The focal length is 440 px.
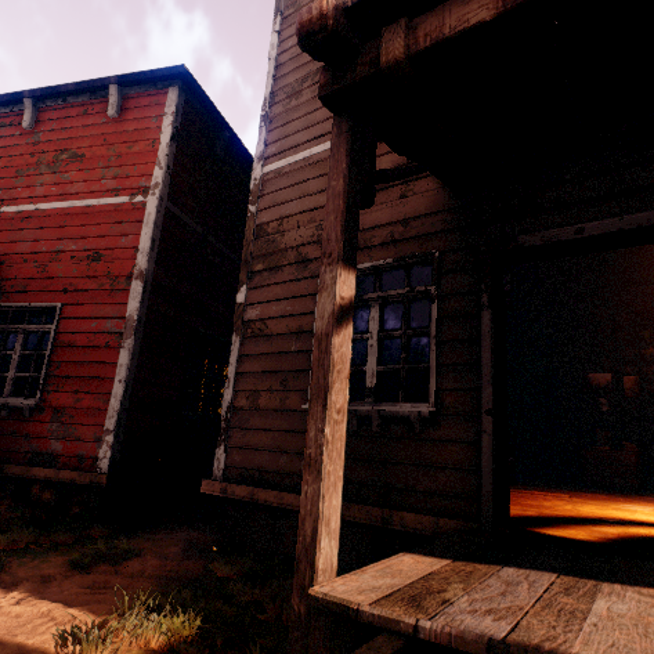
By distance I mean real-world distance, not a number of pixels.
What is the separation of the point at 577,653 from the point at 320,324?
165 centimetres

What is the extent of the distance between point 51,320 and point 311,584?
672 cm

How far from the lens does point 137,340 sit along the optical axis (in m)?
6.42

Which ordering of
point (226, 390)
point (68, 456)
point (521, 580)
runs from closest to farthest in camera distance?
1. point (521, 580)
2. point (226, 390)
3. point (68, 456)

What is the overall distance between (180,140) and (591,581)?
25.4ft

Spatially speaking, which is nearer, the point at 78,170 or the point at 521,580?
the point at 521,580

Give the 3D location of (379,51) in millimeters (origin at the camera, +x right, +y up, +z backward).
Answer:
(273, 1394, -2236)

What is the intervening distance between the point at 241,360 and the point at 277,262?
4.16 ft

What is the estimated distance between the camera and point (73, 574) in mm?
4148

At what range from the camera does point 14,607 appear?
10.8ft

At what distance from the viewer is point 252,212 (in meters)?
5.94

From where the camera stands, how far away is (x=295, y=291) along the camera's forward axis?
5143mm

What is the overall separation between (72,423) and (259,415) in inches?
118

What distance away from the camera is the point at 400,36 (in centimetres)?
213

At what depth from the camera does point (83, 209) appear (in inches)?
286

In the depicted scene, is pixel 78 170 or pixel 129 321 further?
pixel 78 170

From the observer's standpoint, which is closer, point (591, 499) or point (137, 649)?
point (137, 649)

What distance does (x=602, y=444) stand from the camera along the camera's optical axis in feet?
26.3

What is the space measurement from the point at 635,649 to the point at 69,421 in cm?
669

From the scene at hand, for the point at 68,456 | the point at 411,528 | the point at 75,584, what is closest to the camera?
the point at 411,528

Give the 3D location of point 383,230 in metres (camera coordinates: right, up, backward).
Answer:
(0.60, 1.01, -4.58)

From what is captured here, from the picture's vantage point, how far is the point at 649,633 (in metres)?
1.49

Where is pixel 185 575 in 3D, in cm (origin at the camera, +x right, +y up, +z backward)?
(-131, -233, -423)
